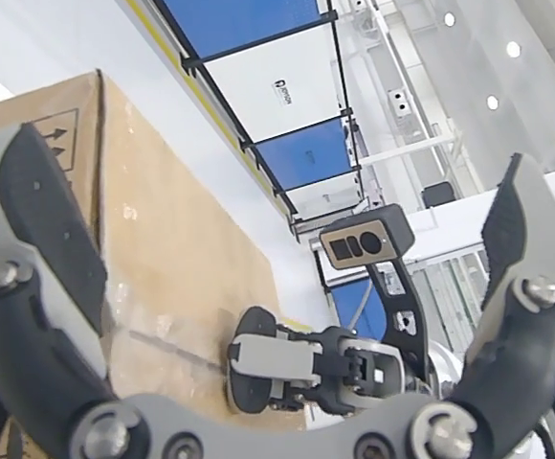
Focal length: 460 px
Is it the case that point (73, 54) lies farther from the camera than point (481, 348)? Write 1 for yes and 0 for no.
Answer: 1
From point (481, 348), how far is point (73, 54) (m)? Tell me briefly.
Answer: Best guess: 2.0 metres.
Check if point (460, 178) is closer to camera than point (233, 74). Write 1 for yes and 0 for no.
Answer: 0
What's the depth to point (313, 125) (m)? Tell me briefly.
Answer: Point (313, 125) sits about 4.0 metres away.
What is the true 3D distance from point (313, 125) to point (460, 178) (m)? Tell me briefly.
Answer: 4.3 metres or so.
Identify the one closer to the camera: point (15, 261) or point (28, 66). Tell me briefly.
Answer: Point (15, 261) is closer to the camera.
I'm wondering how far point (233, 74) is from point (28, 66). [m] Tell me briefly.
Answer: roughly 2.0 metres
